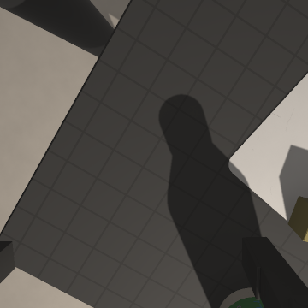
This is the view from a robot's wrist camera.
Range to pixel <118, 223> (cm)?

I'd say 32 centimeters.

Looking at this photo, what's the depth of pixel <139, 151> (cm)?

That's 31 centimeters.

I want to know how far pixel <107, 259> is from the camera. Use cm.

About 33 centimeters.

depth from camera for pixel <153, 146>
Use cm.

I'd estimate 30 centimeters.

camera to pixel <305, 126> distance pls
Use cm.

Close to 29 centimeters.

